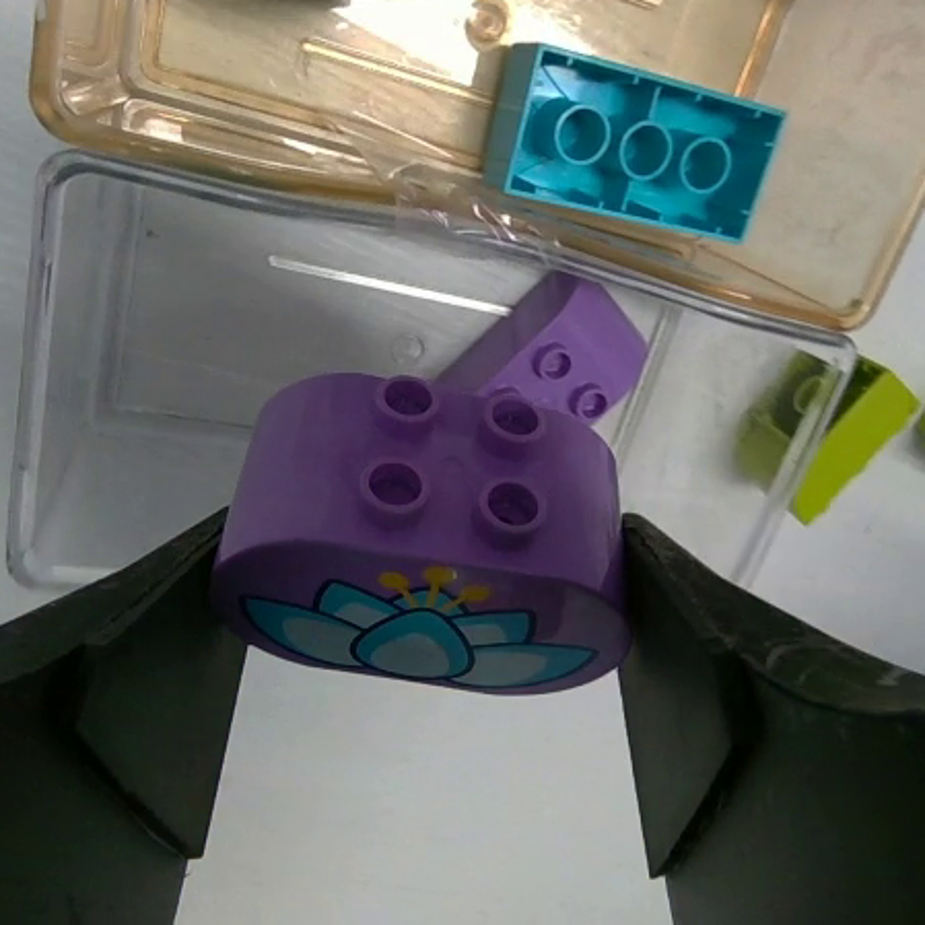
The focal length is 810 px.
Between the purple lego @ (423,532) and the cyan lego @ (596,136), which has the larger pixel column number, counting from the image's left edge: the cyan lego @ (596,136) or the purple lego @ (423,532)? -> the cyan lego
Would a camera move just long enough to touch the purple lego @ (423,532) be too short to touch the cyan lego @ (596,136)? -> yes
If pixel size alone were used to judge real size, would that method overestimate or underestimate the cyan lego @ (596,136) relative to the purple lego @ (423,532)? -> underestimate
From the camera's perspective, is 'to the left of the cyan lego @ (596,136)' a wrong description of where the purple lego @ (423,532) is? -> no
